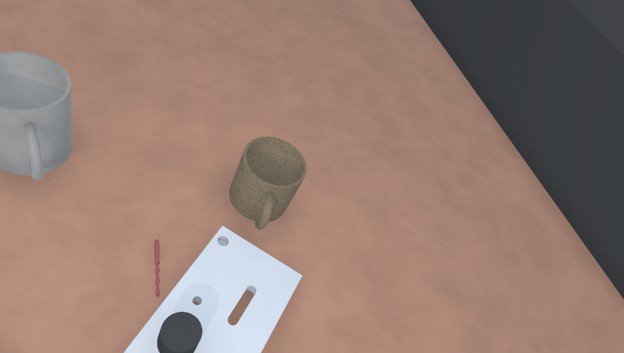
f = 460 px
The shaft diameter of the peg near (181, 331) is 3.8 cm.
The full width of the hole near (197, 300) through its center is 1.0 cm.
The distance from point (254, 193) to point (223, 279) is 10.3 cm.
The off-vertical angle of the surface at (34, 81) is 0°.
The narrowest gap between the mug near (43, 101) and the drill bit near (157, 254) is 12.8 cm.
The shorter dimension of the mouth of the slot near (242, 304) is 1.1 cm.
